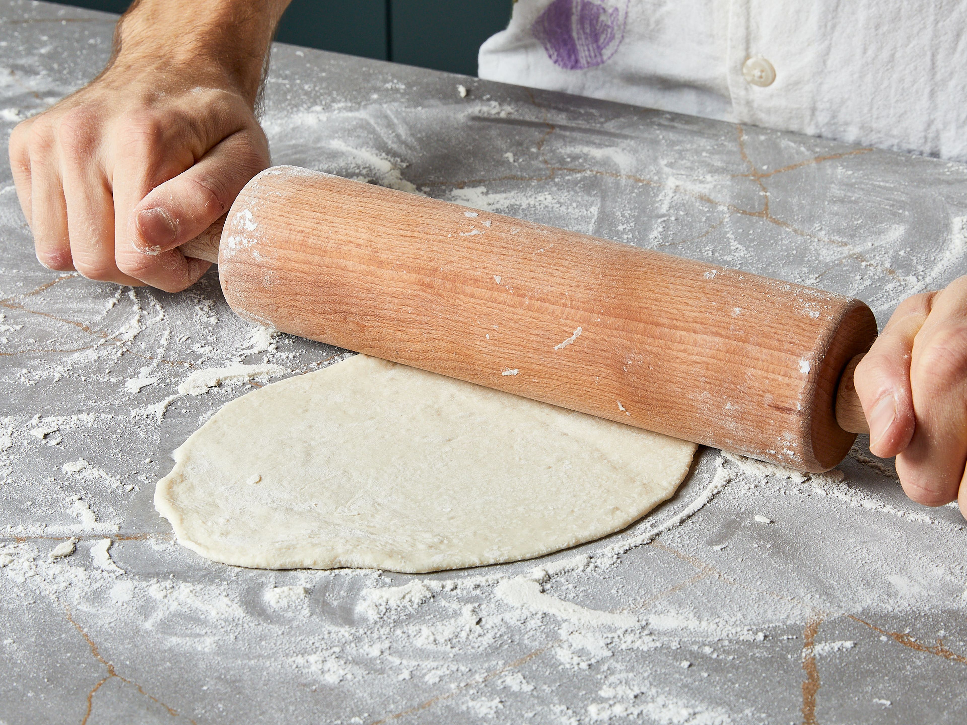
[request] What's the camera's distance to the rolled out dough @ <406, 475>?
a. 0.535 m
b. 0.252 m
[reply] a
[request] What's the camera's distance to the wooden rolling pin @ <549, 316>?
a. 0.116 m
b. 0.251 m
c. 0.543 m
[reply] c
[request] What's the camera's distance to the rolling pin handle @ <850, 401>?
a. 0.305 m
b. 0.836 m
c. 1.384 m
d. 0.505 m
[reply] d
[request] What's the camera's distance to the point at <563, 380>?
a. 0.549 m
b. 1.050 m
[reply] a
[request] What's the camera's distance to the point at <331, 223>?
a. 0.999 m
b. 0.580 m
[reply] b
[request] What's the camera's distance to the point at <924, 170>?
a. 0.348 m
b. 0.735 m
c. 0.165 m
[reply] b
